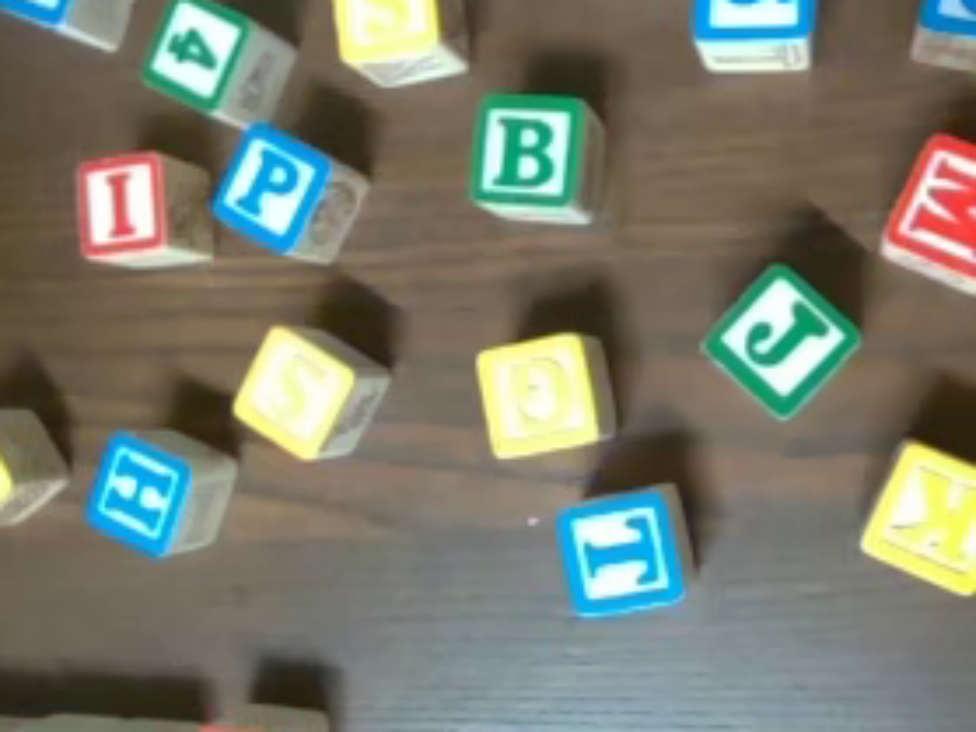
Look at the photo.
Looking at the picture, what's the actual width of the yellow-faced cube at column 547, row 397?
35 mm
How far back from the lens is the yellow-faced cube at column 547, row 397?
311 mm
